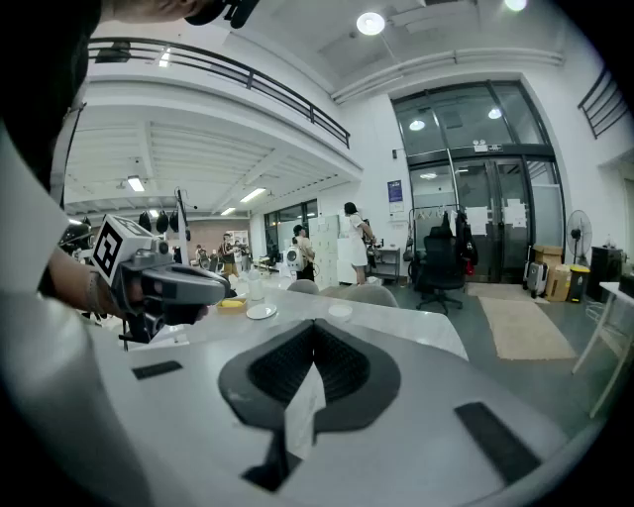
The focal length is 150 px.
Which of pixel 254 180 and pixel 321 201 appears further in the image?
pixel 321 201

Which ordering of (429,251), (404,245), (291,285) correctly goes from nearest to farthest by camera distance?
(291,285) → (429,251) → (404,245)

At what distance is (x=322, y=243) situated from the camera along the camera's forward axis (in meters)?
3.70

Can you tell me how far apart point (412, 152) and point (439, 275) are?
2.69 meters

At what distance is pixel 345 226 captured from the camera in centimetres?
338.0

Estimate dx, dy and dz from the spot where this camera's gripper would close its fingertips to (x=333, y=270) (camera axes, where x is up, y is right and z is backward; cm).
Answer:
(-52.2, 41.3, -345.0)

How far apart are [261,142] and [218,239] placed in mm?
4578

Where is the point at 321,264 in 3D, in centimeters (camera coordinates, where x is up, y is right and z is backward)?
(-45.5, 12.6, -377.9)

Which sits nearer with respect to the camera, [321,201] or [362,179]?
[362,179]

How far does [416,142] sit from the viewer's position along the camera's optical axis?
255.3cm

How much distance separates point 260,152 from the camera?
2252 millimetres

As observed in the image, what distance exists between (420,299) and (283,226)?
473.6 cm

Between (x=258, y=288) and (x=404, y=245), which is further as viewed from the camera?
(x=404, y=245)

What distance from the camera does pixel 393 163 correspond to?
277.2 centimetres

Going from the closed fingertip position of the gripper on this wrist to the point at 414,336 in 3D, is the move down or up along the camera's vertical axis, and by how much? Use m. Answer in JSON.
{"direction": "down", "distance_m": 0.267}

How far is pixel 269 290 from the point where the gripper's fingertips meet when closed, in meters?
1.01

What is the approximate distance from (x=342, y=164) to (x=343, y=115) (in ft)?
7.11

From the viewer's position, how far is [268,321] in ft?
2.06

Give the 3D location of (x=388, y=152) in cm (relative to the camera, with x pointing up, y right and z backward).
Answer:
(210.9, 160.1, -278.9)

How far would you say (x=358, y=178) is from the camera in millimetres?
3211

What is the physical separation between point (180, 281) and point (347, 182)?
153.93 inches

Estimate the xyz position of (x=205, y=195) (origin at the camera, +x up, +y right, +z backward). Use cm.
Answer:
(154.6, -332.6, -374.1)

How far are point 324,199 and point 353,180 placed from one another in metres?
1.00

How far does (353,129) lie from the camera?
319.1cm

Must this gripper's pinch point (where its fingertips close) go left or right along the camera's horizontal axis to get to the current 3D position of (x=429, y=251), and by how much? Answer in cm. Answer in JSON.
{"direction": "right", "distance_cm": 171.9}

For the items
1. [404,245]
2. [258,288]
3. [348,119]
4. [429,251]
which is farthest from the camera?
[348,119]

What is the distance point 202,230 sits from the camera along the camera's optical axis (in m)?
4.70
